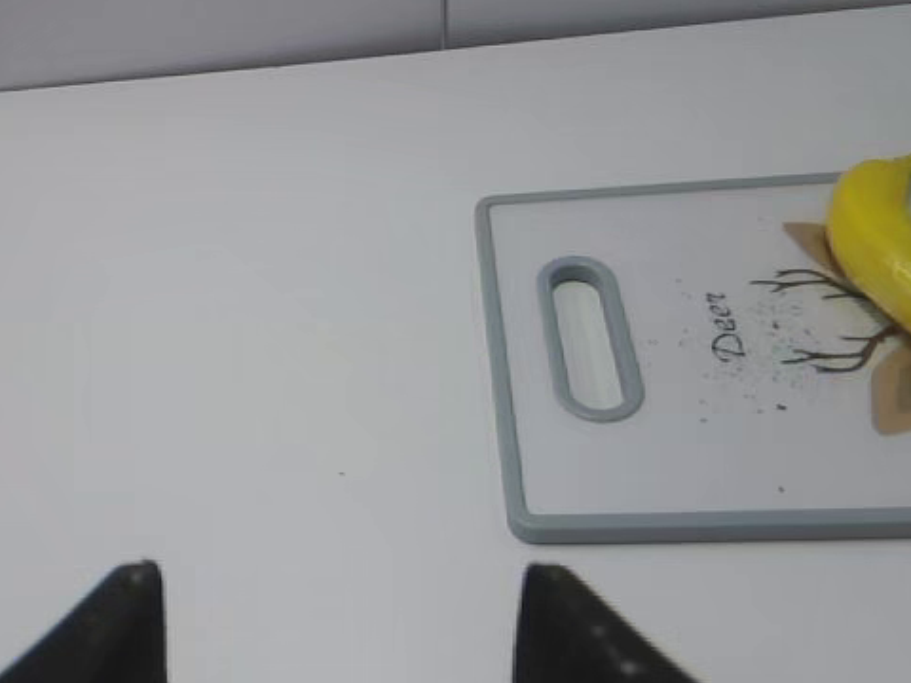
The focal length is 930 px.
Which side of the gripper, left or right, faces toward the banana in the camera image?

Right

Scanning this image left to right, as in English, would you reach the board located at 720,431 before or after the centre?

After

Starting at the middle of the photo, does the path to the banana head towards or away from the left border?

Away from

